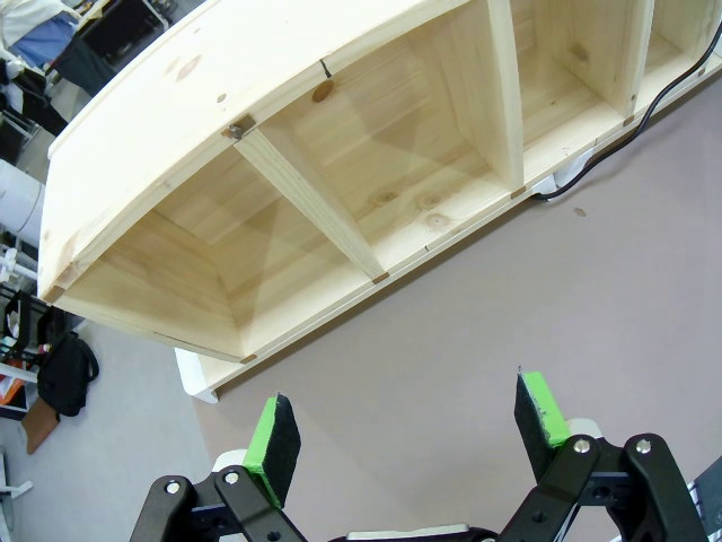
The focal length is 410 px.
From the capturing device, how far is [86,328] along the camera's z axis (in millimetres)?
2108

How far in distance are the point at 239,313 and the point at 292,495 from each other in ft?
0.816

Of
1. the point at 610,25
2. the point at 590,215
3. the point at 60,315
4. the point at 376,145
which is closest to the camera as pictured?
the point at 610,25

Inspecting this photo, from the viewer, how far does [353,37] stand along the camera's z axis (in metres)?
0.210

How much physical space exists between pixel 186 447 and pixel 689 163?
191.0 cm

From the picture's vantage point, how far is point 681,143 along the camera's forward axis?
1.404 feet

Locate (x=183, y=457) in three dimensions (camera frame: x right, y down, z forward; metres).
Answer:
(-0.782, 0.799, 1.568)

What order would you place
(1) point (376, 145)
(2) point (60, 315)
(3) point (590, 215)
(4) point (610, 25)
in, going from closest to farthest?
1. (4) point (610, 25)
2. (3) point (590, 215)
3. (1) point (376, 145)
4. (2) point (60, 315)

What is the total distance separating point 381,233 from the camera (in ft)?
1.556

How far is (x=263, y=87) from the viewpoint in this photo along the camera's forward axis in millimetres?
220

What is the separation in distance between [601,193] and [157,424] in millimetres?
1932

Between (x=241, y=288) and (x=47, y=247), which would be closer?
(x=47, y=247)

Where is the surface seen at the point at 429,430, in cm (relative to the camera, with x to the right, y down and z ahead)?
(7.9, 17.7, 44.4)

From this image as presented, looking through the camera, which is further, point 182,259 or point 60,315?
point 60,315

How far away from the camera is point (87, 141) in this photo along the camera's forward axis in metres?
0.297

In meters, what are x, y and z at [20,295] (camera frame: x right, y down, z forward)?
(-2.045, 0.111, 1.851)

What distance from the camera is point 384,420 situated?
46.7 cm

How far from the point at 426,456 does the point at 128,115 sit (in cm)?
45.7

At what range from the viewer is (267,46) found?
23.3cm

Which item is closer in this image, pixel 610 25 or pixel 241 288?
pixel 610 25

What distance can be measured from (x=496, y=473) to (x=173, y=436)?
1.657 meters

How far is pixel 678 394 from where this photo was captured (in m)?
0.344

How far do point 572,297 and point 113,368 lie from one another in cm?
221.8
